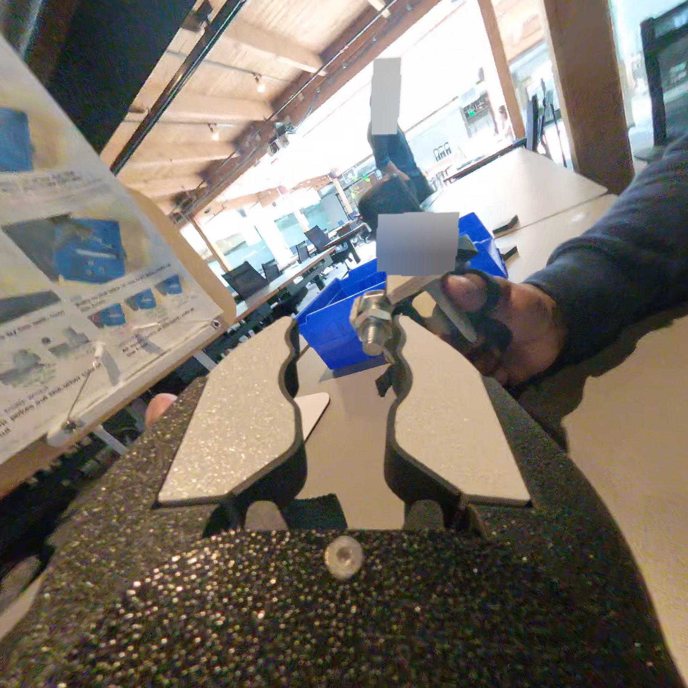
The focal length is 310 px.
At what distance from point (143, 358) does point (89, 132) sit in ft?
11.279

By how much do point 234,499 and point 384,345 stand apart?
0.355ft

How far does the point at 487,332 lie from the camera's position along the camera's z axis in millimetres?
217

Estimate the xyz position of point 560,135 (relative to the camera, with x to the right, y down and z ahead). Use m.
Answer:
(2.428, -2.331, 3.457)

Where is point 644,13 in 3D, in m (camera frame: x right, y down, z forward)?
(2.832, -3.112, 2.914)

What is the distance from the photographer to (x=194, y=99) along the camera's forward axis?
14.445 ft

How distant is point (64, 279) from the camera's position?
13.16 inches

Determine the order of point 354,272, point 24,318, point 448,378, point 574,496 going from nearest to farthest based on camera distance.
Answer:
point 574,496 < point 448,378 < point 24,318 < point 354,272

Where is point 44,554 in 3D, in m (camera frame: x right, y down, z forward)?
(-1.571, 1.106, 1.638)

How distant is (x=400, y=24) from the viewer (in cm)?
470.0

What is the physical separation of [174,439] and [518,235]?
2.323 feet

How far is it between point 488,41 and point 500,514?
6.429 meters

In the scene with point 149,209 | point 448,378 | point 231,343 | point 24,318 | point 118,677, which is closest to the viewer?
point 118,677

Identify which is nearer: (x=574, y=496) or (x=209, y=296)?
(x=574, y=496)

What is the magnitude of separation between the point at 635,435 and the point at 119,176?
6.751 m

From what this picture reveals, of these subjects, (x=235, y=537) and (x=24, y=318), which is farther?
(x=24, y=318)

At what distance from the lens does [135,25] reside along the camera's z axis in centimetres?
200.8

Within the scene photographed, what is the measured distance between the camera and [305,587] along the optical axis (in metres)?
0.045

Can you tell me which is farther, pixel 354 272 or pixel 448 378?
pixel 354 272

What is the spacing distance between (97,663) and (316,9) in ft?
20.058

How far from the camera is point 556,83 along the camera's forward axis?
135.1cm

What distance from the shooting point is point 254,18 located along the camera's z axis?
3739mm

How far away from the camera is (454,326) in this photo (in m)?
0.207
